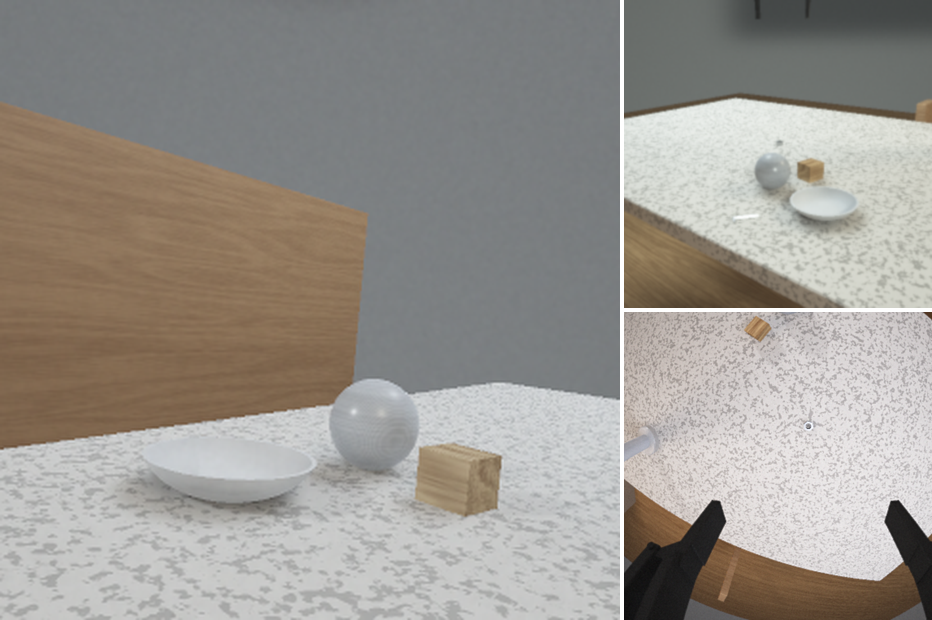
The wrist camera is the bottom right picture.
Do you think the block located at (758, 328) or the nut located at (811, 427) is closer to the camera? The block is closer.
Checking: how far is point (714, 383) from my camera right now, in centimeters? Maybe 36.7 cm.
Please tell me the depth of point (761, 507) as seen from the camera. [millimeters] It's roughly 493 mm from the lens.
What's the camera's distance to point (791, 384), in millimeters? Somewhere near 350 mm.
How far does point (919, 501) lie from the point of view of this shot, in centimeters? 42.7 cm from the camera.
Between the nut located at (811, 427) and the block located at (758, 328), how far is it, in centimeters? Straight line: 23.8 cm.
